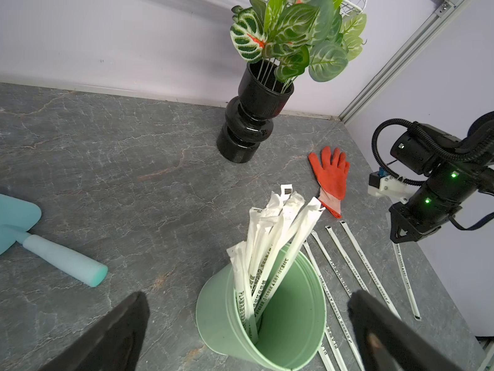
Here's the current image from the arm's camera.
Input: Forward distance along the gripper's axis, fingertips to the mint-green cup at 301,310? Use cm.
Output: That'd be 8.9 centimeters.
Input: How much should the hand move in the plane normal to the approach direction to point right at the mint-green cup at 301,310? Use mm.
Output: Go 64 millimeters to the right and 138 millimeters down.
